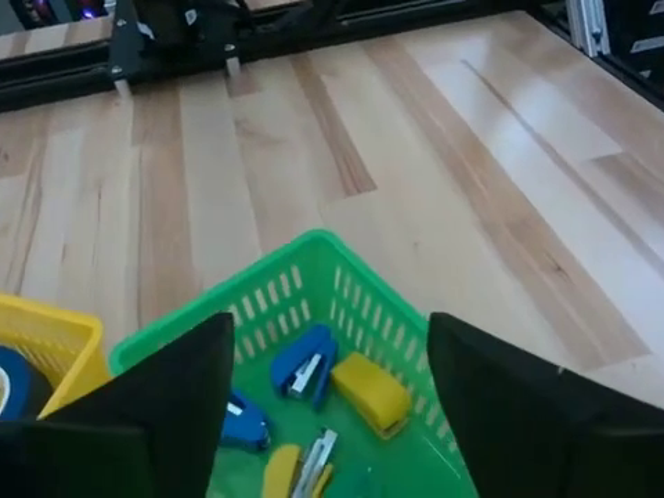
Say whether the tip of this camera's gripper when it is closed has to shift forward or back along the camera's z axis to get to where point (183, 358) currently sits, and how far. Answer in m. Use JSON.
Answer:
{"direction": "back", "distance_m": 0.034}

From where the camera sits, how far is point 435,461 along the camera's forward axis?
0.198 m

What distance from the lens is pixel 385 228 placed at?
0.292m

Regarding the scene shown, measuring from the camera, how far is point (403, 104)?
1.254 ft

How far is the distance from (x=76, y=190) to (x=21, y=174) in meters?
0.061

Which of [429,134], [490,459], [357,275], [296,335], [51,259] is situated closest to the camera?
[490,459]

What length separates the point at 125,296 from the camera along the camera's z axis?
0.262 m

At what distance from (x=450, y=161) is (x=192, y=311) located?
0.730 ft

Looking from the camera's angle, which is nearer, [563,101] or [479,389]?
[479,389]

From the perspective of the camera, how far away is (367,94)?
1.293ft

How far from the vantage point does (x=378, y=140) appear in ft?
1.153

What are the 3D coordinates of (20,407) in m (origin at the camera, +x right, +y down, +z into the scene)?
(-0.143, 0.073, 0.191)

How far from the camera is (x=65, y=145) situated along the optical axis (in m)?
0.364

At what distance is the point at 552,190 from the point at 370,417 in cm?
20.4

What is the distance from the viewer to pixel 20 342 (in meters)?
0.211

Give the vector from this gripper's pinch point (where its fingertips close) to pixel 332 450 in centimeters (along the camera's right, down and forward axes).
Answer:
(0.0, 6.8, 8.5)

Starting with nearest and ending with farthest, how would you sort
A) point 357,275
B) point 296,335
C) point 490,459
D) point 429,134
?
1. point 490,459
2. point 357,275
3. point 296,335
4. point 429,134

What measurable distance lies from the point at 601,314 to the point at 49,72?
1.664 feet

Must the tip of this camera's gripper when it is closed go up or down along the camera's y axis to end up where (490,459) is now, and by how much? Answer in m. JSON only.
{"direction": "down", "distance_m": 0.017}

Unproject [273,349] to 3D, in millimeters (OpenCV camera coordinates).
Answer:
(-31, 52, 229)

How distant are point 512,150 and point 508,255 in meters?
0.102

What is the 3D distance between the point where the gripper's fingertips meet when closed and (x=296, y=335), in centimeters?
13.0

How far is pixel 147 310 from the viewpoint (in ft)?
0.836

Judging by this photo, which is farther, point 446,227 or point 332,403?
point 446,227

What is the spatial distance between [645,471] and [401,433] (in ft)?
0.542

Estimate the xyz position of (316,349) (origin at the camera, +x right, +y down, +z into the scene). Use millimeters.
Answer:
(-8, 49, 217)

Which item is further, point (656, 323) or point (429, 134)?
point (429, 134)
